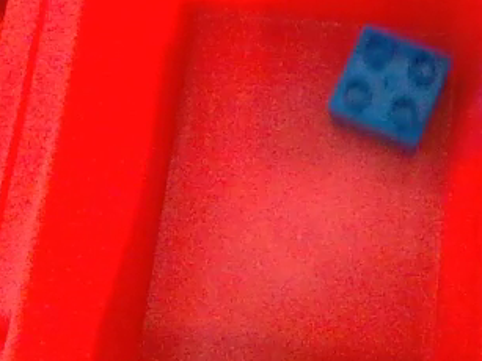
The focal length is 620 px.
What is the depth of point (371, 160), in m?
0.214
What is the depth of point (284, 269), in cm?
21.0
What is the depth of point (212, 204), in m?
0.215
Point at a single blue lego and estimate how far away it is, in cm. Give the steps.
Pixel: (390, 85)
Edges: (370, 132), (409, 39)
Span in the image = √((409 − 370)² + (132 − 39)²) = 101 px
True span ≈ 3.3 cm
Distance = focal length × true span ÷ span in the image = 620 × 3.3 ÷ 101 = 20.3 cm
